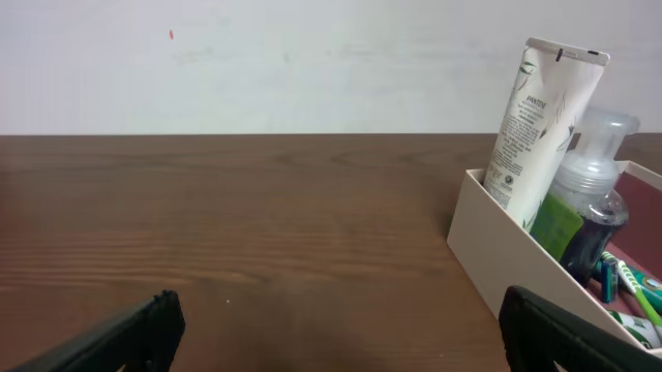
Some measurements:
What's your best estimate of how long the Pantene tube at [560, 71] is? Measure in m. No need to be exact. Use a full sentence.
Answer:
In real life, the Pantene tube at [560, 71] is about 0.13 metres long.
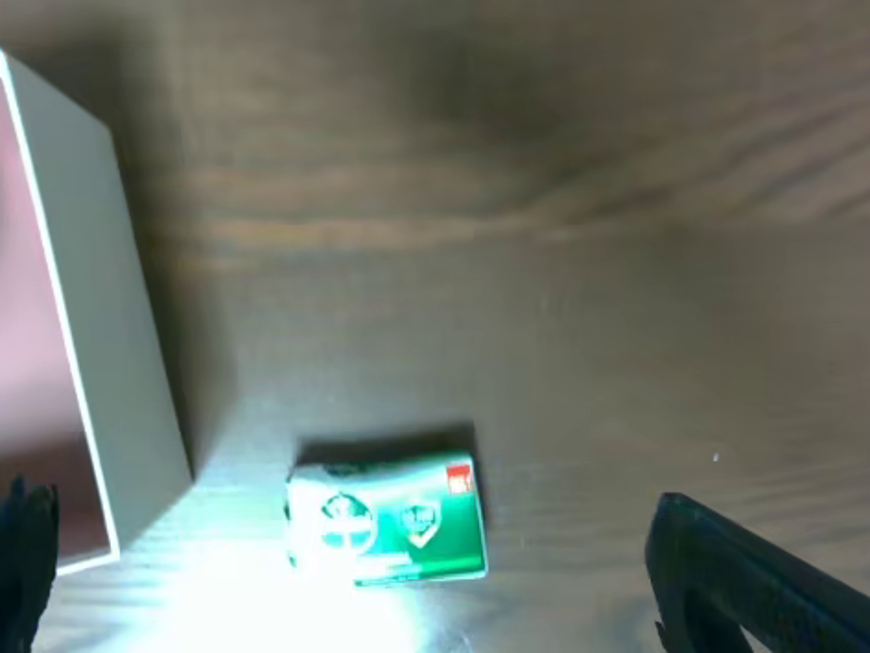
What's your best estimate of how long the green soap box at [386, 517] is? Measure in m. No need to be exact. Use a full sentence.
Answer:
In real life, the green soap box at [386, 517] is about 0.09 metres long.
